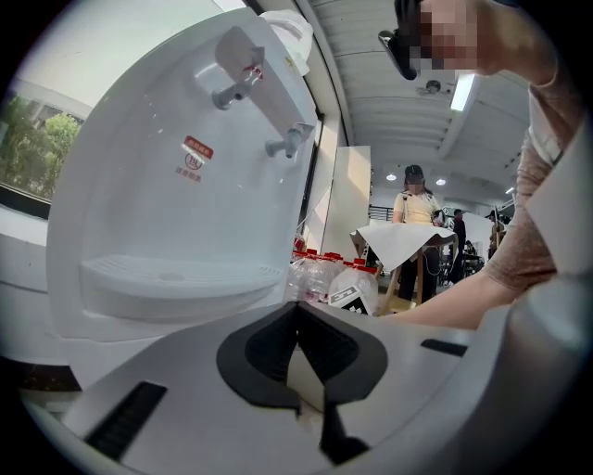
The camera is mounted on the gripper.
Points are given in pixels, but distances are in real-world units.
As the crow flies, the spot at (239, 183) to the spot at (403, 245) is 0.705 meters.
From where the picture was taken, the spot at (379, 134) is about 2.106 meters away.
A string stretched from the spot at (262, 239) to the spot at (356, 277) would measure 0.567 meters.
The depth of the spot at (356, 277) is 0.632 meters.
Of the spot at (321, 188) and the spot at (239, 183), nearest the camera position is the spot at (239, 183).
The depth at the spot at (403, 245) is 0.562 meters.
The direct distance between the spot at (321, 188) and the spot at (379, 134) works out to 1.998 meters.
